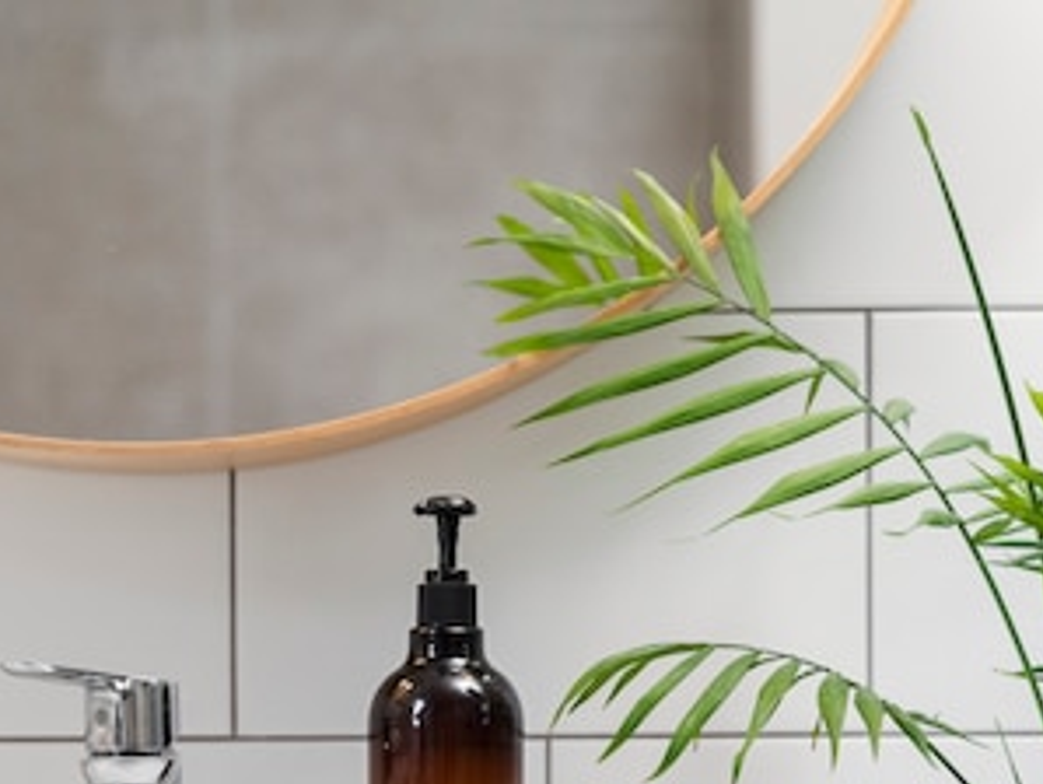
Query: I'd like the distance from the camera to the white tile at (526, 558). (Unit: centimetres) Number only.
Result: 170.0
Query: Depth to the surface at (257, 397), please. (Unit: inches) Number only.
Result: 66.2
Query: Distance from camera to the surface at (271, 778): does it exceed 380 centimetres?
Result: No
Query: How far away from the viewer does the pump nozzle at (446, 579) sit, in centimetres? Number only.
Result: 160.1
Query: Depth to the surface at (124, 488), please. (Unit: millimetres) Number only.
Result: 1705
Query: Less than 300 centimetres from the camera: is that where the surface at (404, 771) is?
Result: Yes
